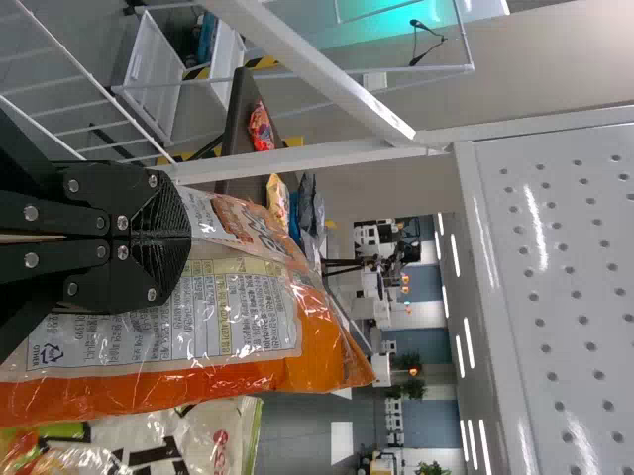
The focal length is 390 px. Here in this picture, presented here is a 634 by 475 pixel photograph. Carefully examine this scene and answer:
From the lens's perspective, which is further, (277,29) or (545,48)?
(545,48)

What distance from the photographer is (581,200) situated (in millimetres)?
267

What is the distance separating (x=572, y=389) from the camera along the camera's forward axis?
22.4 centimetres

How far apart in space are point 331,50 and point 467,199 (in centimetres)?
204.8

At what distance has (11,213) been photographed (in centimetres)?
9.1

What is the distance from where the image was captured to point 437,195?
7.299ft

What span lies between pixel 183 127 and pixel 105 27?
555 millimetres

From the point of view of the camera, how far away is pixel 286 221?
145.4 centimetres

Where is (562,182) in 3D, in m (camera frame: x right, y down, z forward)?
(0.171, -0.038, 0.276)

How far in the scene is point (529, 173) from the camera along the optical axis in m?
0.284

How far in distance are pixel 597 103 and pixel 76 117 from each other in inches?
85.02

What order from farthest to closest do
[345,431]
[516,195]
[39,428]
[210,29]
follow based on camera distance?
1. [345,431]
2. [210,29]
3. [516,195]
4. [39,428]

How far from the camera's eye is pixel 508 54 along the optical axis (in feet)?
5.876

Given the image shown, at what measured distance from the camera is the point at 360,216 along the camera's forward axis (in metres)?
2.468

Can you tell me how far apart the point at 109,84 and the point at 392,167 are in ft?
4.610

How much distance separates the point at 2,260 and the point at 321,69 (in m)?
0.206

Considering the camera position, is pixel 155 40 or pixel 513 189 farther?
pixel 155 40

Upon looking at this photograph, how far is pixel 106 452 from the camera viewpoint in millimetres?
214

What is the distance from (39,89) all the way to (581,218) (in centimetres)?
175.0

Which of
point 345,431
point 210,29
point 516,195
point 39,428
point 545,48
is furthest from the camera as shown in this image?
point 345,431

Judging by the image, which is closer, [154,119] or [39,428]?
[39,428]

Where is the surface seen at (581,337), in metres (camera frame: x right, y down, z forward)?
(0.157, 0.062, 0.233)

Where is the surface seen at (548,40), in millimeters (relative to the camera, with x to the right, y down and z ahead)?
(1043, -902, 1778)
